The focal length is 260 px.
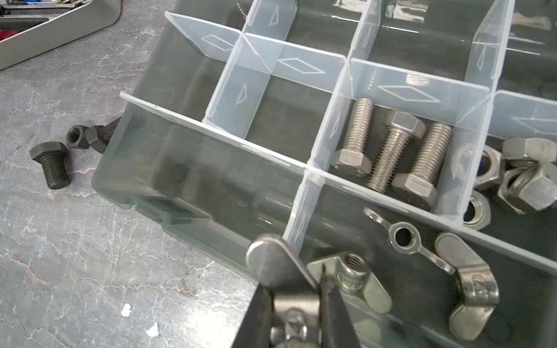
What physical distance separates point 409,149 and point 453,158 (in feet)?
0.087

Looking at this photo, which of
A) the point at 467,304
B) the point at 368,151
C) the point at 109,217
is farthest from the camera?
the point at 109,217

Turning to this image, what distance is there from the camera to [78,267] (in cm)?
24.9

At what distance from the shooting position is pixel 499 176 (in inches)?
5.43

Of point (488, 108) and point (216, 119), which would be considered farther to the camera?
point (216, 119)

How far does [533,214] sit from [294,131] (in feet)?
0.515

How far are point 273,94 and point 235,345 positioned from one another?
0.576 feet

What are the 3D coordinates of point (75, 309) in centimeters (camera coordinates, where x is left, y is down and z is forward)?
(17.0, 10.5, 24.3)

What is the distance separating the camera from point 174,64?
211 mm

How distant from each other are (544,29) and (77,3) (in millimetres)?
433

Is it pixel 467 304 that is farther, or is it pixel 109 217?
pixel 109 217

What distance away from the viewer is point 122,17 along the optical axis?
0.289m

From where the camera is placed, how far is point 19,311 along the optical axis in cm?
26.2

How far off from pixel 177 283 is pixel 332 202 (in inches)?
5.32

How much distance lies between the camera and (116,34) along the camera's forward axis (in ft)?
0.942

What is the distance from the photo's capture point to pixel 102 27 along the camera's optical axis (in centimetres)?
29.1

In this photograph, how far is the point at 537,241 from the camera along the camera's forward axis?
0.471ft

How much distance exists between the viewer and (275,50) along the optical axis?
165mm

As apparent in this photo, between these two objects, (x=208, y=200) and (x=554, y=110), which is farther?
(x=208, y=200)

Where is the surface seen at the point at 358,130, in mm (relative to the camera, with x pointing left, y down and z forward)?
(-55, -28, 170)

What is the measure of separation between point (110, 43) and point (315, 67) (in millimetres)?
253

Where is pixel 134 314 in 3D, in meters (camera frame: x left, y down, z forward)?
(0.113, 0.102, 0.224)

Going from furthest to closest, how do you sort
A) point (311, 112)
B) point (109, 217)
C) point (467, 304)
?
point (109, 217) → point (311, 112) → point (467, 304)
